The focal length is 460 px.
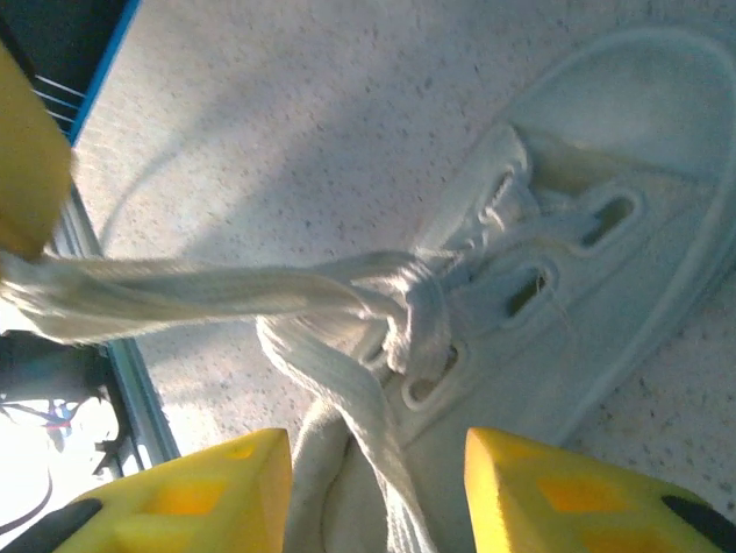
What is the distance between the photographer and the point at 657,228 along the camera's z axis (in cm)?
12.7

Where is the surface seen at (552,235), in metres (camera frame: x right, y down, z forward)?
(0.055, -0.012, 0.134)

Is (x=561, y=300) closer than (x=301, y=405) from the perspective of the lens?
Yes

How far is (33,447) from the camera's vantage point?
18.07 inches

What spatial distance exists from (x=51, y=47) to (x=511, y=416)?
2.095 ft

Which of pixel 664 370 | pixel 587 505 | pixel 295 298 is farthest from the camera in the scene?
pixel 664 370

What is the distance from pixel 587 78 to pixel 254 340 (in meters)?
0.233

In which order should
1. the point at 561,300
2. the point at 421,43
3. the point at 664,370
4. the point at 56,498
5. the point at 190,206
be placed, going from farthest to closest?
the point at 56,498
the point at 190,206
the point at 421,43
the point at 664,370
the point at 561,300

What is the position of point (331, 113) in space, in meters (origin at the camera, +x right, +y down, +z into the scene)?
(-0.022, -0.100, 0.281)

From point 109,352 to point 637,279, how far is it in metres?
0.421

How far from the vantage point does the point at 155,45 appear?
442 mm

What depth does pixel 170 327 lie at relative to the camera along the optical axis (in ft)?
1.166

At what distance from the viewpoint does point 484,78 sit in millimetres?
221

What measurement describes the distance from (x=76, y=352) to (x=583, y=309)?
414 mm

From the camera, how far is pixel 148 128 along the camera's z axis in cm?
42.7

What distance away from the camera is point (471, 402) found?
0.135 metres

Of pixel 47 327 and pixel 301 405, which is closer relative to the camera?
pixel 47 327

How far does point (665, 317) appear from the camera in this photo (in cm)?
12.5

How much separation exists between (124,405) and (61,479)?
13.2 centimetres

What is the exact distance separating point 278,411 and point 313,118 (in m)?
0.184

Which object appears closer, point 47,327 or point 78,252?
point 47,327

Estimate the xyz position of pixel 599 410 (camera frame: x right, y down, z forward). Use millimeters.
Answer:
(88, 51, 171)

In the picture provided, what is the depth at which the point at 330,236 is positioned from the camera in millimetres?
267
